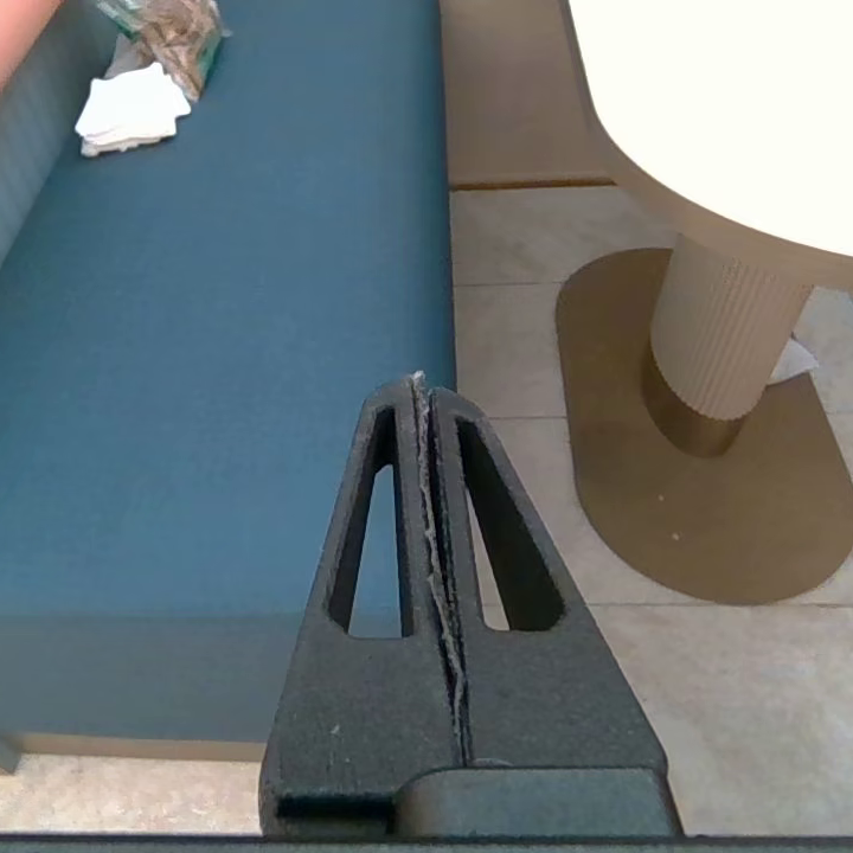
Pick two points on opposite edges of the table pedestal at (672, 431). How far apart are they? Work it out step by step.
True size ≈ 38.7 cm
Edges: (573, 454), (818, 399)
Size in the image = sqrt((818 - 573)^2 + (454 - 399)^2) = 251 px
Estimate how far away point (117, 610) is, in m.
0.555
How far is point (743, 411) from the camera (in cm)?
104.9
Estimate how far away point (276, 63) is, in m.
1.054
